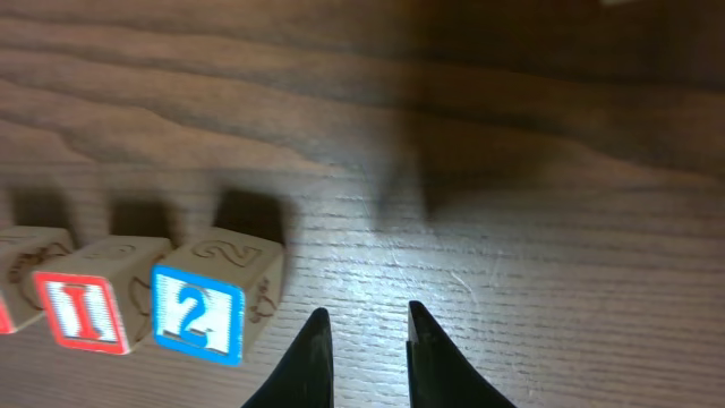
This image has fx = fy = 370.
Input: For a two-finger grasp, how wide is the block at (218,278), in cm?
Output: Looks like 4.1 centimetres.
Input: Which sits in front relative to the camera, the block at (218,278) or the cube at (31,244)?
Output: The block is closest.
Input: Not the pixel distance, the real one: how far is the cube at (31,244) from the block at (218,278), in cm?
Output: They're about 8.9 centimetres apart.
